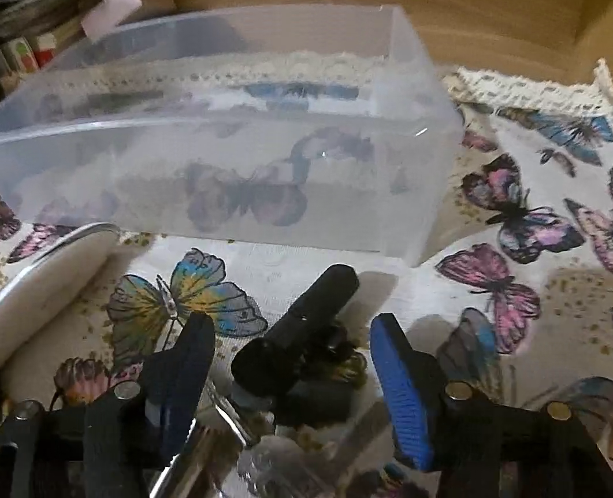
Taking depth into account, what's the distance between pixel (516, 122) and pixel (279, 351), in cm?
24.9 centimeters
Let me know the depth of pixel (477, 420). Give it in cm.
6.4 centimeters
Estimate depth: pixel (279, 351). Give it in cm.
12.0 centimeters
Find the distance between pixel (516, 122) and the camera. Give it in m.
0.234 meters
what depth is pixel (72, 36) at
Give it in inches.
9.7 inches
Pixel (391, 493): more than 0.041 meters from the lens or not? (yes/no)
Yes
